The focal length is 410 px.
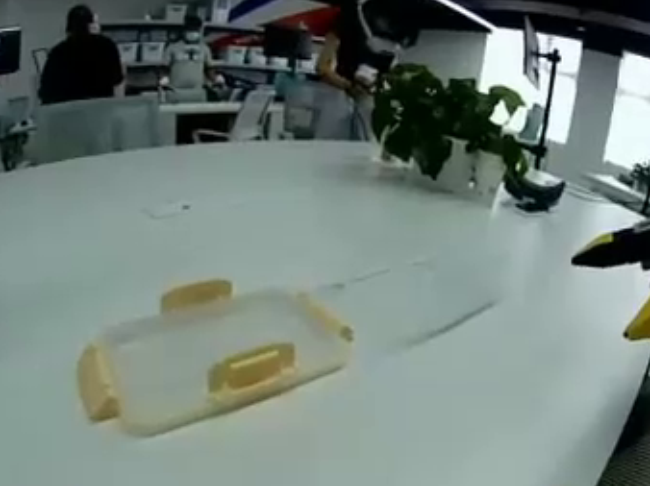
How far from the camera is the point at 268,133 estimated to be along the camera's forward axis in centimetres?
306.9

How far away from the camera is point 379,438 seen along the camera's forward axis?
22.7 centimetres

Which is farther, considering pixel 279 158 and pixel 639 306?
pixel 279 158

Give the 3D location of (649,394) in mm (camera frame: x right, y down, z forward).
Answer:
(318, 132, 283)

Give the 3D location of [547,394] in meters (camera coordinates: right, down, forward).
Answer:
(0.180, 0.116, 0.277)

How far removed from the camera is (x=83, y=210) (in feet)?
1.868

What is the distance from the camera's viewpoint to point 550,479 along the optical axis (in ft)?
0.645

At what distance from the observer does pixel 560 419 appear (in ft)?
0.820

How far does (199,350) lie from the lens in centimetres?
28.3

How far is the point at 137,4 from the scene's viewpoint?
3897 millimetres

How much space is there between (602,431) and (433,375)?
0.151 metres

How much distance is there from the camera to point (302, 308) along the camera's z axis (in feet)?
1.153

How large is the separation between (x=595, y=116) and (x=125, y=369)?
19.167 feet

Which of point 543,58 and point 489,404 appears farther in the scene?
point 543,58

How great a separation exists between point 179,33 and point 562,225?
15.361ft

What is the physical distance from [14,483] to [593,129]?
5.914m

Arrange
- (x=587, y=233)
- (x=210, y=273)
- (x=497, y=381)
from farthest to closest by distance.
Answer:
(x=587, y=233) > (x=210, y=273) > (x=497, y=381)

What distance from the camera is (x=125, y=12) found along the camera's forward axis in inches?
152.03

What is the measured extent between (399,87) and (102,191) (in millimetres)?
651

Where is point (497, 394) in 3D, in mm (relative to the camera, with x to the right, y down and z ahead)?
(132, 112, 274)

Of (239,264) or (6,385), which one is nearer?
(6,385)

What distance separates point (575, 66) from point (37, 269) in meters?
6.078

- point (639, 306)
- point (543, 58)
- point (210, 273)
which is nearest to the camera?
point (210, 273)
